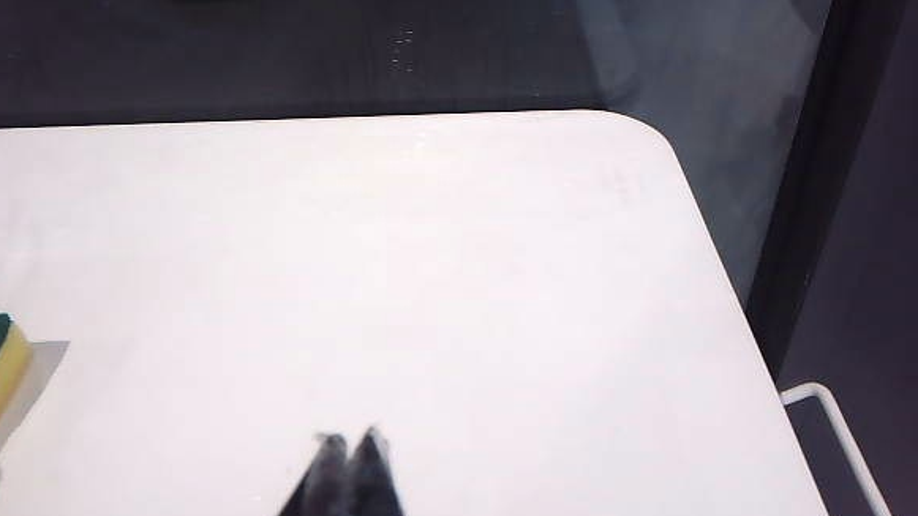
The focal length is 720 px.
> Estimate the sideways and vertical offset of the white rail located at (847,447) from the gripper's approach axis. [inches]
Go 7.2 in to the right and 6.9 in down.
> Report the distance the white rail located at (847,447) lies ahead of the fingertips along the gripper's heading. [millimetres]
133 mm forward.
